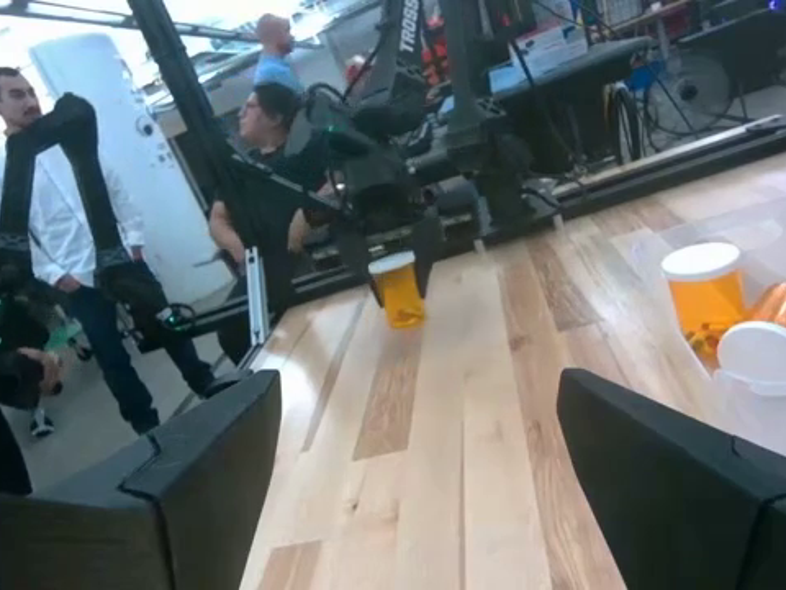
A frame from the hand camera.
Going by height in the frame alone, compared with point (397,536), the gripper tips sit higher.
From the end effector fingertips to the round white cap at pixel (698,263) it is 12.1 in.
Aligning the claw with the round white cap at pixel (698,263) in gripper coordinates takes 7.8 in right and 1.7 in down.
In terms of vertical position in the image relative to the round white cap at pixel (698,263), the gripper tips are further down.
